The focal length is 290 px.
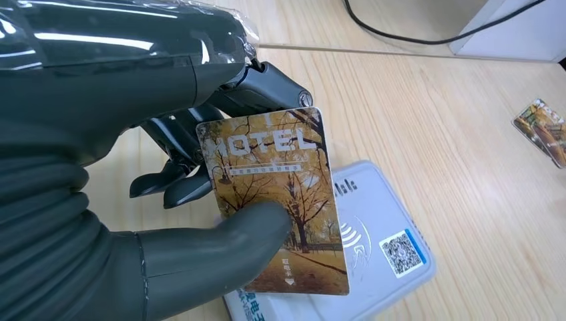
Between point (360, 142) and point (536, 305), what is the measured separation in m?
0.175

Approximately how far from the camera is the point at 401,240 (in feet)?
0.562

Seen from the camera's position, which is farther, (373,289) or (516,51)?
(516,51)

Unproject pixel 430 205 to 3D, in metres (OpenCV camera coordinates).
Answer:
(0.116, 0.033, 0.226)

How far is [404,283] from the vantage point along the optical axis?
0.158 m

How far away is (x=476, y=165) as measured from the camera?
0.878ft

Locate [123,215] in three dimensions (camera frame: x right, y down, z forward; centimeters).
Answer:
(-9.4, 3.1, 16.7)

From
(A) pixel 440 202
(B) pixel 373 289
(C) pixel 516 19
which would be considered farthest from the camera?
(C) pixel 516 19

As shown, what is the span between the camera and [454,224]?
0.735 feet

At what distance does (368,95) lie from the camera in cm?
27.4

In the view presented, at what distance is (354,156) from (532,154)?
22.3 centimetres

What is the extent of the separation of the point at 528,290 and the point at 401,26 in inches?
12.09

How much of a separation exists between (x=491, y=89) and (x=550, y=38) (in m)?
0.123

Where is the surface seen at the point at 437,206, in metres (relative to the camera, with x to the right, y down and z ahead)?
(0.122, 0.034, 0.228)

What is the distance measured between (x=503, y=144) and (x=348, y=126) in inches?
7.19

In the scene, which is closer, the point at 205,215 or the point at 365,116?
the point at 205,215

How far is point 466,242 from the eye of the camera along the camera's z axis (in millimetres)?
219

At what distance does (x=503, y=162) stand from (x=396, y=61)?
0.149 meters

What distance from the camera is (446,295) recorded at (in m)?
0.191

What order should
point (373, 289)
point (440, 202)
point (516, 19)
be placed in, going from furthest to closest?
point (516, 19) > point (440, 202) > point (373, 289)

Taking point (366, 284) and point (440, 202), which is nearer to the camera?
point (366, 284)

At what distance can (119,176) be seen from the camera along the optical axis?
17.8cm

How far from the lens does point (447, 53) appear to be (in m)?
0.358
